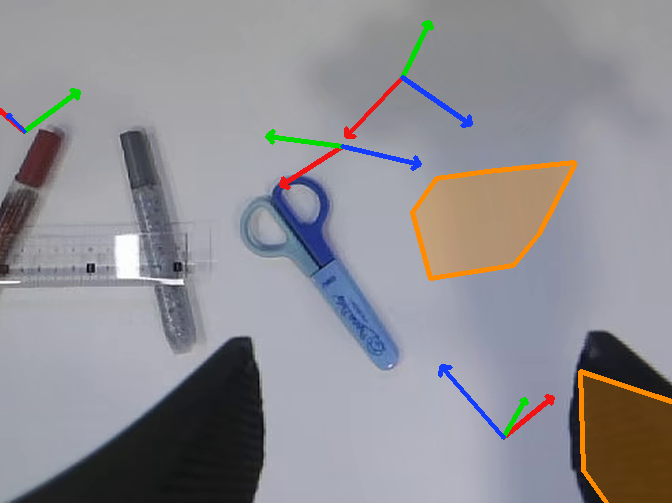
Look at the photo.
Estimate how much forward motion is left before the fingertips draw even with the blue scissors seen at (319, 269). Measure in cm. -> approx. 23.9 centimeters
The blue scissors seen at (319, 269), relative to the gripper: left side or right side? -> left
